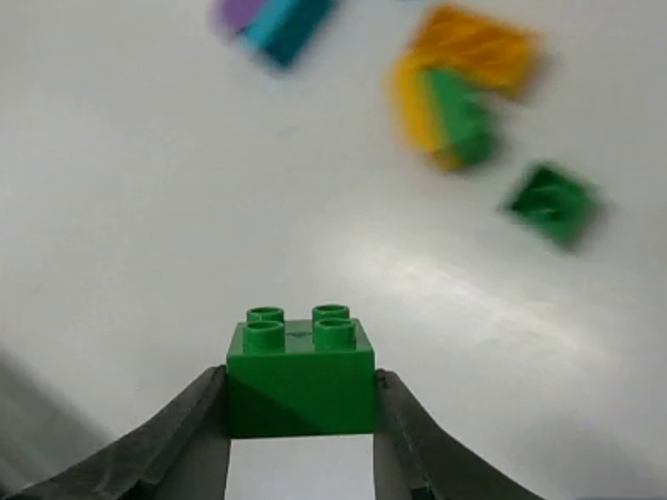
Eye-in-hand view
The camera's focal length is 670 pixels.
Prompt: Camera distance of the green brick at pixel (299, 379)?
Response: Approximately 14 cm.

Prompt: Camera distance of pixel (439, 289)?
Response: Approximately 36 cm.

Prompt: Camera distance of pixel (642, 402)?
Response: Approximately 30 cm.

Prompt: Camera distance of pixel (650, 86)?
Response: Approximately 33 cm.

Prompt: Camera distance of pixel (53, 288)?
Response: Approximately 51 cm.

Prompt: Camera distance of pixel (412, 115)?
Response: Approximately 36 cm.

